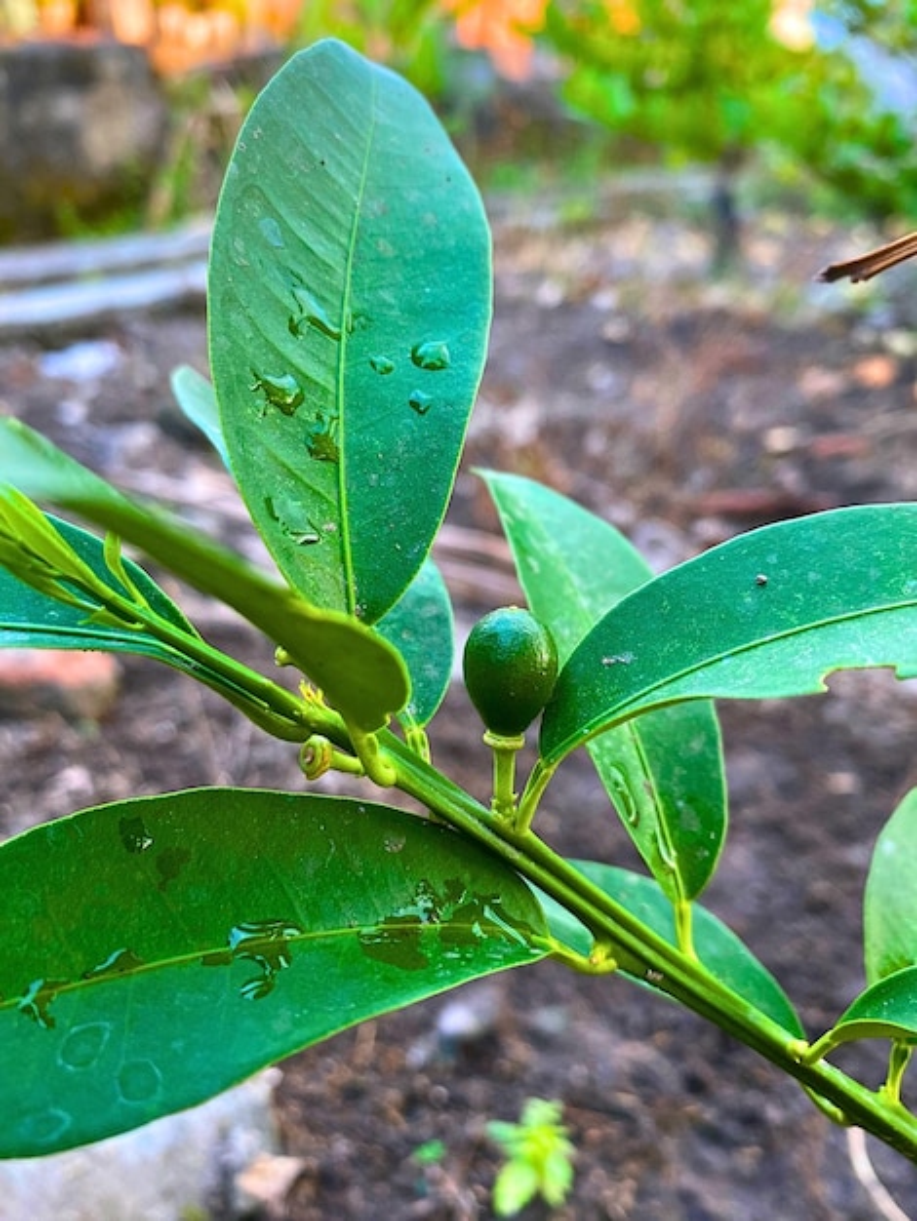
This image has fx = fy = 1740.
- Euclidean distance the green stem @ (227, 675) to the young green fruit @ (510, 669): 35mm
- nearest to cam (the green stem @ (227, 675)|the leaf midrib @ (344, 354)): the green stem
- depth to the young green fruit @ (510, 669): 212mm
